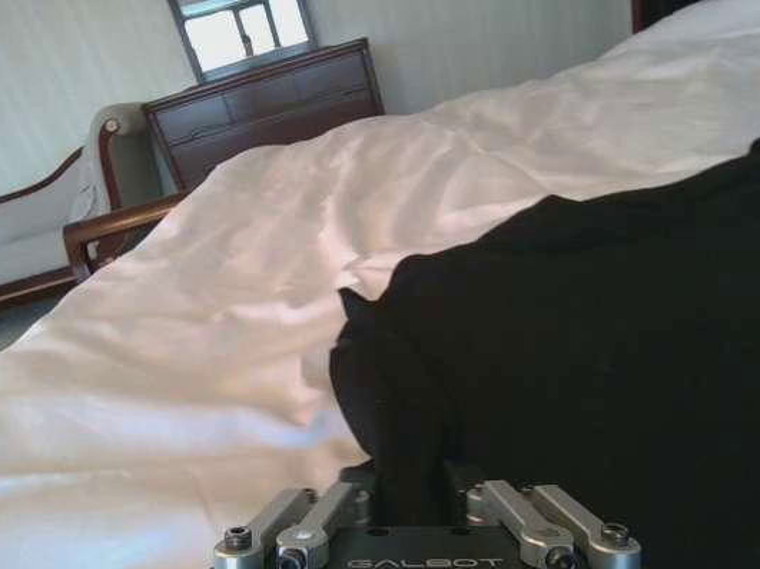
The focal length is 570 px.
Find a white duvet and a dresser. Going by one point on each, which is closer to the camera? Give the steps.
White duvet: pixel (86, 466), depth ~ 25.3 cm
Dresser: pixel (284, 102), depth ~ 270.5 cm
Compare the depths: 25.3 < 270.5
Closer to the camera: white duvet
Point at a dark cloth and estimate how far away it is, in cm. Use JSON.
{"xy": [593, 349], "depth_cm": 25.9}
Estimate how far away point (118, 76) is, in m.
2.966
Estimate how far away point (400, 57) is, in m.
3.085
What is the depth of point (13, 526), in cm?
22.3
